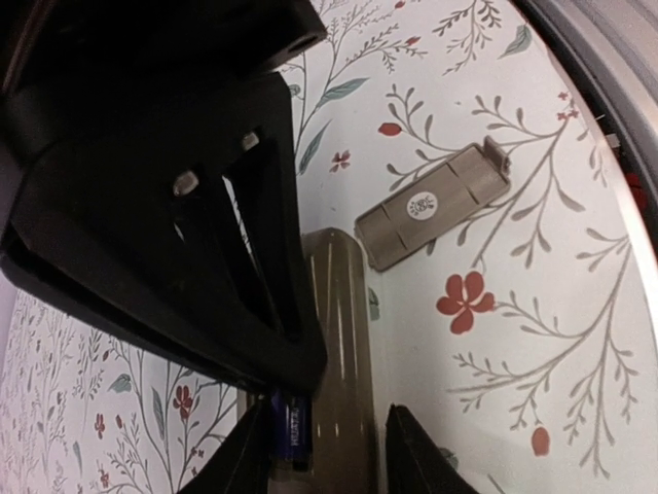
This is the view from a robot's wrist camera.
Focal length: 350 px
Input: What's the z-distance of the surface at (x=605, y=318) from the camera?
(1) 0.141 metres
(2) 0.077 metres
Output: 2
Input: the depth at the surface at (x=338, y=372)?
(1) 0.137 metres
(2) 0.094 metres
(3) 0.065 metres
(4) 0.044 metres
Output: 2
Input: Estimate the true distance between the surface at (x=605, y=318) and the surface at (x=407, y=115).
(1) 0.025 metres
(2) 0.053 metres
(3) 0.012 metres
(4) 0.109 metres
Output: 4
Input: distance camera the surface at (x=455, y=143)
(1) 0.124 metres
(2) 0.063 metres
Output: 1
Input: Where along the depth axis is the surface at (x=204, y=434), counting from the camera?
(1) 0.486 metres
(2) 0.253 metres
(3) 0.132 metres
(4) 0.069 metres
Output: 3
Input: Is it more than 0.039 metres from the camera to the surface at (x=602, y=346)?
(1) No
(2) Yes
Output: 2
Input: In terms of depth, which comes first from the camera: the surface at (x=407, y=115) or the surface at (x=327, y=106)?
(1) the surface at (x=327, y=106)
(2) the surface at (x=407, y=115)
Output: 2
